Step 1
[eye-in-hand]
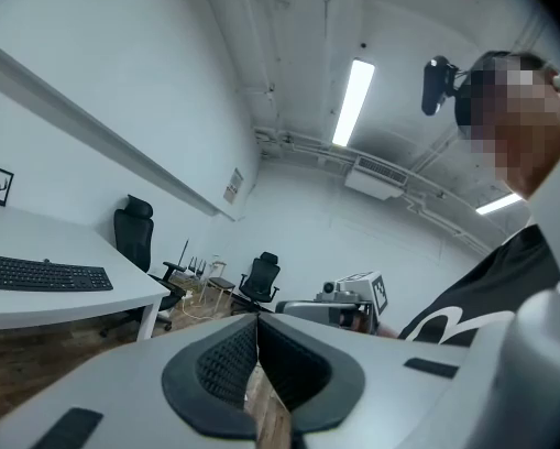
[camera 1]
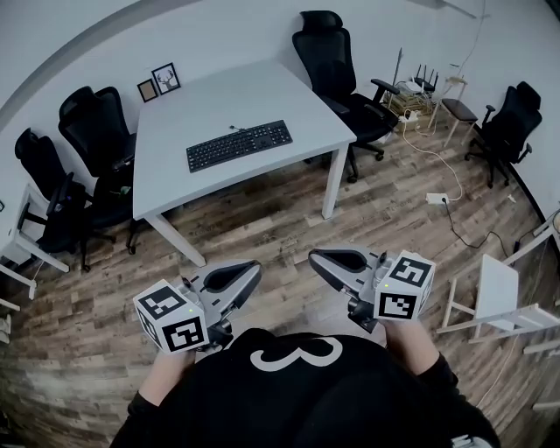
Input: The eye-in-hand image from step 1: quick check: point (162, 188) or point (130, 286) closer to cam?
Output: Point (130, 286).
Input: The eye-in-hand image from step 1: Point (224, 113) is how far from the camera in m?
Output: 1.70 m.
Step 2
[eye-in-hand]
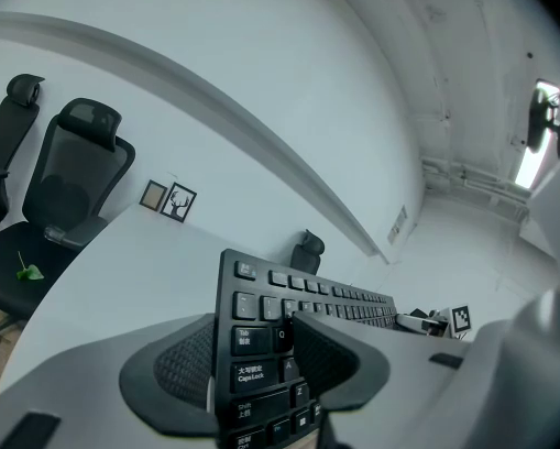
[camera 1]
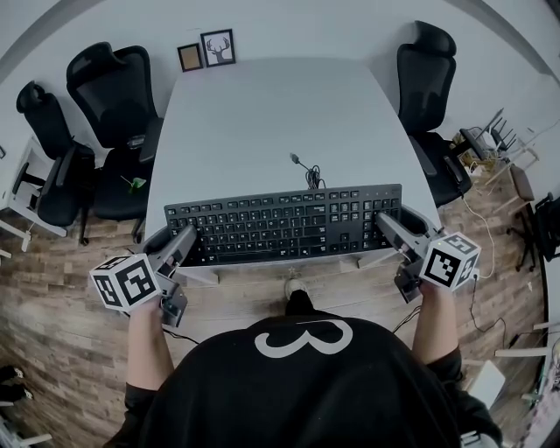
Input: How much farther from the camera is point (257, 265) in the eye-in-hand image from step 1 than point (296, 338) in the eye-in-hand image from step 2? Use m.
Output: 2.61 m.
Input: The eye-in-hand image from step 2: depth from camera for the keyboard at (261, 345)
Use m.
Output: 0.08 m.
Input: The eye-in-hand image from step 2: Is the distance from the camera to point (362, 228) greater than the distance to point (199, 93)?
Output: Yep.
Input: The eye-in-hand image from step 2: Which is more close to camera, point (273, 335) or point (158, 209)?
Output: Point (273, 335).
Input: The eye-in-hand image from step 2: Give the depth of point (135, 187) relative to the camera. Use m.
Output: 0.64 m.
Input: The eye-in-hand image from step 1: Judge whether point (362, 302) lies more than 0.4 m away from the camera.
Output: Nope.
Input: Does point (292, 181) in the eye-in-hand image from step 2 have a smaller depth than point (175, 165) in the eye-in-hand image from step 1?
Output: Yep.
